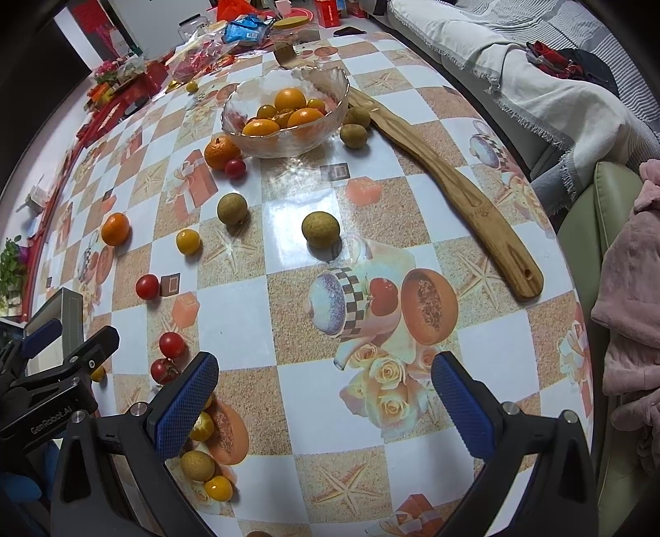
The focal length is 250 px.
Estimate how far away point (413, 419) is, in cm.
14.3
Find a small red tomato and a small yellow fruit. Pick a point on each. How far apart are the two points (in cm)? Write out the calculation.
Small red tomato: at (173, 345), depth ≈ 16.6 cm
Small yellow fruit: at (319, 226), depth ≈ 16.6 cm
Gap across the image ≈ 14.2 cm
Depth gap = 16.6 − 16.6 = 0.0 cm
Distance = √(gap across the image² + depth gap²) = √(14.2² + 0.0²) = 14.2 cm
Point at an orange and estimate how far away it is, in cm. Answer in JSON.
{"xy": [289, 97], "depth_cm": 20.8}
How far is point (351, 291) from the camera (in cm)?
17.4
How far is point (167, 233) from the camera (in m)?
0.216
